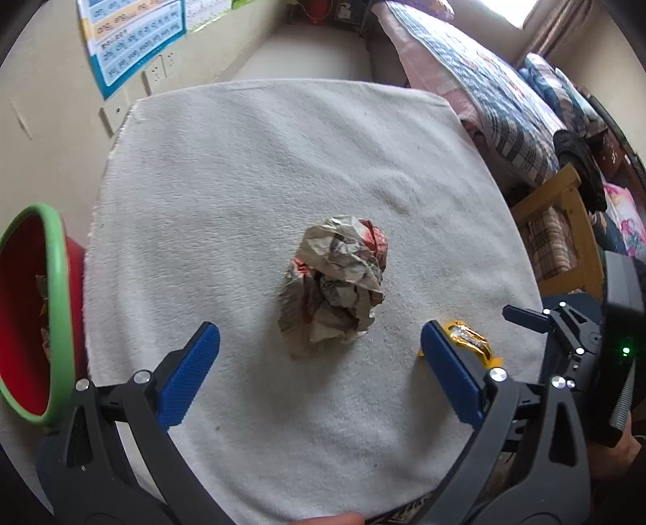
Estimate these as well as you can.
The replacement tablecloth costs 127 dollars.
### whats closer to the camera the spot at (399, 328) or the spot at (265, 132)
the spot at (399, 328)

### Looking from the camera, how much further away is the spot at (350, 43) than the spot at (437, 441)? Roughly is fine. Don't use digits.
one hundred twenty-one centimetres

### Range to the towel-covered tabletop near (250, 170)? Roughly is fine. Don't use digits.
twenty-three centimetres

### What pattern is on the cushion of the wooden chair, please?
The cushion has a checked, plaid-like pattern.

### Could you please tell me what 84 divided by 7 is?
84 divided by 7 is 12.

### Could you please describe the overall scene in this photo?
A table covered with a pale cloth stands in what looks like a bedroom, with a crumpled piece of paper in the middle and a shiny yellow wrapper near the right side. A green-rimmed red container is at the left, and a bed and a wooden chair are in the background. Dark gripper jaws with blue pads reach in from the bottom of the view.

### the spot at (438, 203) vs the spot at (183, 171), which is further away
the spot at (438, 203)

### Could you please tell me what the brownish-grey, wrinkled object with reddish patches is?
It is a crumpled ball of printed paper.

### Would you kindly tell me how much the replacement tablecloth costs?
127 dollars

